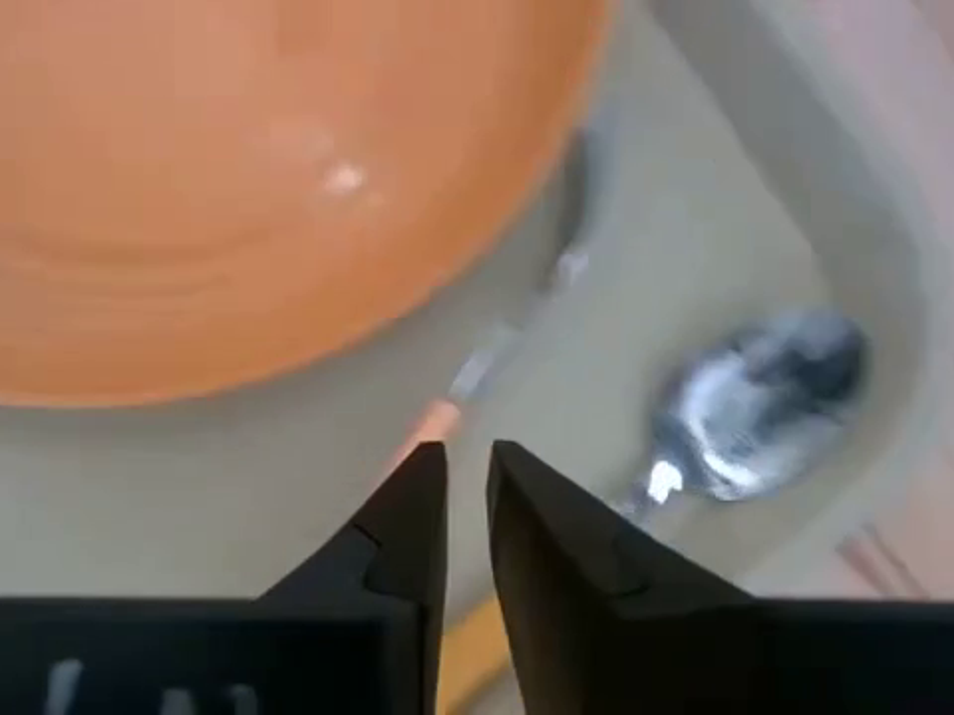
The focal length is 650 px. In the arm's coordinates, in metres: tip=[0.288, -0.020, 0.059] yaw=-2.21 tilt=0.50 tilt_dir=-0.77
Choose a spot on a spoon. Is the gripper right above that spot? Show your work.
Spoon: pixel (752, 418)
Going straight down, the gripper lands at: (423, 464)
Gap right in the image ≈ 0.093 m
Gap up in the image ≈ 0.013 m
Image right, in the arm's axes = (cos(yaw), sin(yaw)) = (cos(-2.21), sin(-2.21)) = (-0.597, -0.803)
Image up, in the arm's axes = (-sin(yaw), cos(yaw)) = (0.803, -0.597)
Move = gap right * image right + gap up * image up = 0.093 * (-0.597, -0.803) + 0.013 * (0.803, -0.597) = (-0.045, -0.082) m
New position = tip + move = (0.288, -0.020) + (-0.045, -0.082) = (0.243, -0.102) m
Distance to move = sqrt((-0.045)^2 + (-0.082)^2) = 0.094 m
Lined up (within 0.02 m)? 0.094 >= 0.02, so no
